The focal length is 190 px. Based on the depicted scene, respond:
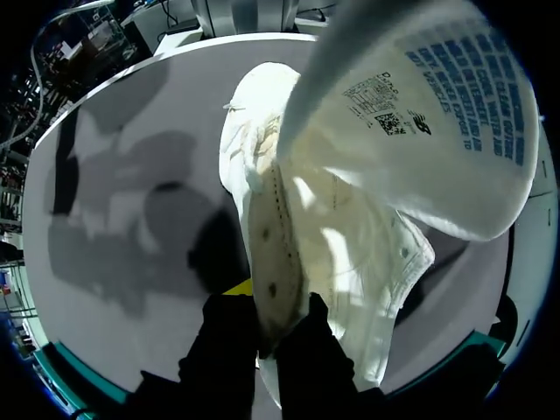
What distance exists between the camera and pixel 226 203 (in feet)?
0.555

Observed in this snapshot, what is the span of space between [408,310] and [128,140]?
1.387 feet

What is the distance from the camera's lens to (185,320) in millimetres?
154

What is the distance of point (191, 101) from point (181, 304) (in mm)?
231

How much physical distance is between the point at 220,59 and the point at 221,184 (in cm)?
19.2

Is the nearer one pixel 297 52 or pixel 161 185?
pixel 161 185

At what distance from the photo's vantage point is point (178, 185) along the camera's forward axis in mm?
169

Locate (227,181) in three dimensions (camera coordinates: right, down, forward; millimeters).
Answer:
(-43, -26, 164)

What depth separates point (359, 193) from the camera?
17.6cm

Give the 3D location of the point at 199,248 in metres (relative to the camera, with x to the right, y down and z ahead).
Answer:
(-0.070, 0.037, 0.163)

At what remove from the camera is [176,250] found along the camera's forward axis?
0.533ft

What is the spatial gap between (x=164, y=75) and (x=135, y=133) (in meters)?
0.105

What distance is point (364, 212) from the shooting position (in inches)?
7.03

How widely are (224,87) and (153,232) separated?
186mm

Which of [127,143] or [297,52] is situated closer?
[127,143]

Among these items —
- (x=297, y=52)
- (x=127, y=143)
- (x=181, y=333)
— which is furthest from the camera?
(x=297, y=52)

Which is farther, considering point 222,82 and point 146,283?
point 222,82

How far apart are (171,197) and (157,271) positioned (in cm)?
8.0

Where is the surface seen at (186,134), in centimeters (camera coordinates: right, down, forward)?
(-9.6, -8.3, 17.6)

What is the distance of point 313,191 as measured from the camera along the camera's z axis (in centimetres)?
17.0

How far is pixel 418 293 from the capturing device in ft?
0.547

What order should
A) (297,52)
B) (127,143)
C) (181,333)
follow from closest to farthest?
1. (181,333)
2. (127,143)
3. (297,52)

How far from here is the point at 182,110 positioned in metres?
0.179
